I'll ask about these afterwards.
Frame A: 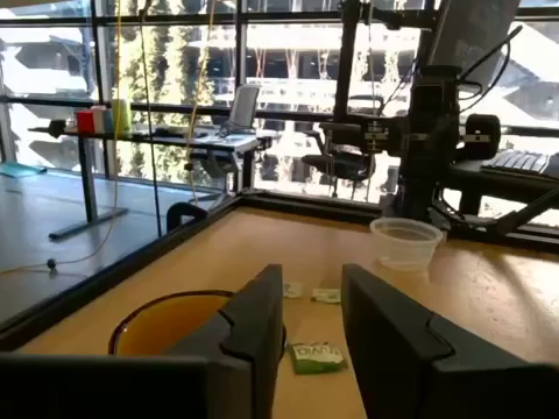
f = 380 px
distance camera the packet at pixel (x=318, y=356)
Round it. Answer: 0.4 meters
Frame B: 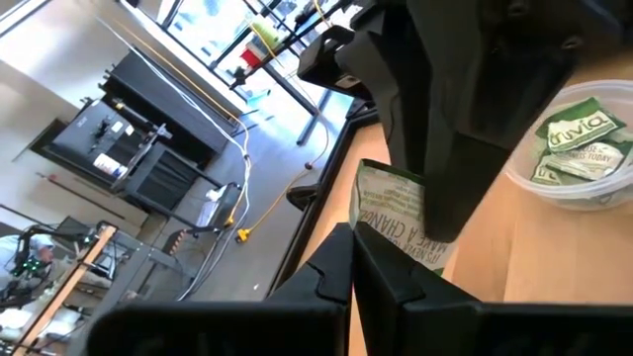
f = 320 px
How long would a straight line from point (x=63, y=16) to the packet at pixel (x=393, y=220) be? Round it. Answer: 5.0 meters
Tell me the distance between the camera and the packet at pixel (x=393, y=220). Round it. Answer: 0.1 meters
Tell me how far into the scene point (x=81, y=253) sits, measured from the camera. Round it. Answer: 2.5 meters
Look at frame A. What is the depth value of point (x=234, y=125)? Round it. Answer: 3.0 meters
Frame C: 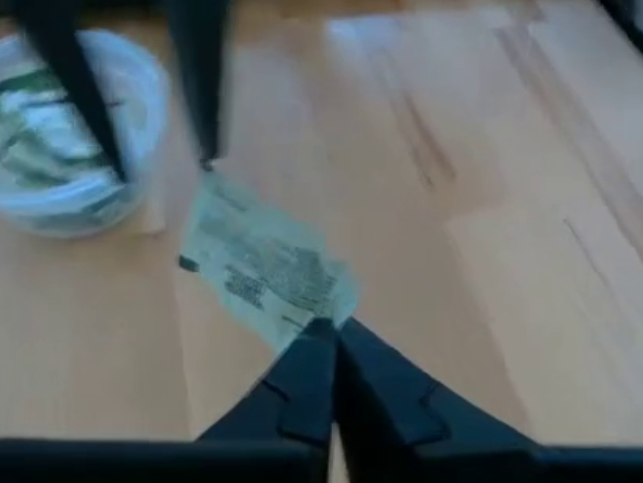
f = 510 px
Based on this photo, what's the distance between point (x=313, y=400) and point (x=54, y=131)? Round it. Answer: 0.2 meters
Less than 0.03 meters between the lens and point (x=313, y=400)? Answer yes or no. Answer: no
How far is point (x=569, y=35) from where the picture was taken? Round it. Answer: 0.4 meters
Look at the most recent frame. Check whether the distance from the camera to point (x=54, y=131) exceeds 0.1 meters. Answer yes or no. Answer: yes
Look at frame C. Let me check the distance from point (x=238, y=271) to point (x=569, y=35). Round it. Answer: 0.3 meters
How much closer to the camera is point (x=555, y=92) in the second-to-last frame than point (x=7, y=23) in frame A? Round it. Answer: 3.8 meters
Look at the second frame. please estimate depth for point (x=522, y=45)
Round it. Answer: 0.1 meters
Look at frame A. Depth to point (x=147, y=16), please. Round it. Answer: 3.4 meters
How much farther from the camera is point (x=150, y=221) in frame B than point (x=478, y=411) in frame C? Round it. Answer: 4.2 meters
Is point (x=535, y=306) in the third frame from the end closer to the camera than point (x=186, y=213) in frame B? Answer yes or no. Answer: yes
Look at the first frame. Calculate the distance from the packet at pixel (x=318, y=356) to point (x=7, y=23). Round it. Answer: 5.1 meters
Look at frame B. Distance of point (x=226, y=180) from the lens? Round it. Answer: 3.8 meters
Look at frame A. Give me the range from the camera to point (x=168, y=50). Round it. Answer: 3.5 meters
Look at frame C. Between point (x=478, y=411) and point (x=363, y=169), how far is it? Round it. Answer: 0.2 meters
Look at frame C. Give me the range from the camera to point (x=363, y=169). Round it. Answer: 0.3 meters
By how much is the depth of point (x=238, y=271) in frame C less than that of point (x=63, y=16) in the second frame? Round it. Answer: 3.6 meters
